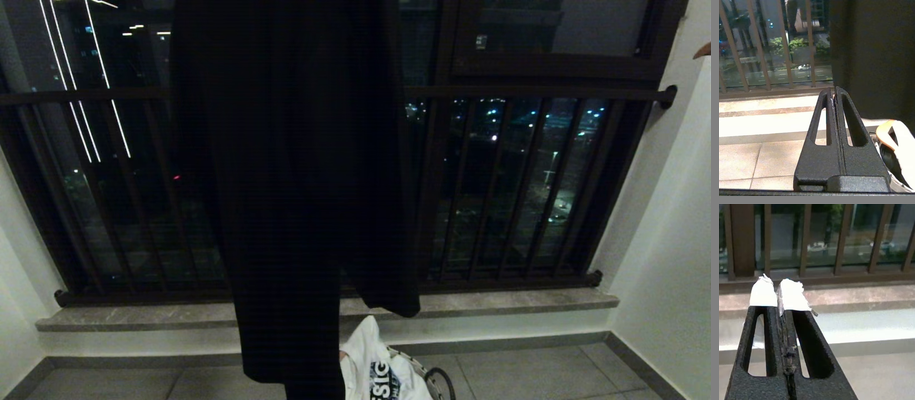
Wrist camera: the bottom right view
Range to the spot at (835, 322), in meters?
The spot at (835, 322) sits about 1.09 meters away.
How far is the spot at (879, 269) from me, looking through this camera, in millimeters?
About 1111 millimeters from the camera.
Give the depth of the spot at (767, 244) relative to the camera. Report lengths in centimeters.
93 centimeters.
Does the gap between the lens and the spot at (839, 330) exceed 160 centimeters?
nope
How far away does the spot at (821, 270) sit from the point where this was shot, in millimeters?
Its depth is about 1063 millimeters.
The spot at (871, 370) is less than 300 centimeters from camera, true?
yep
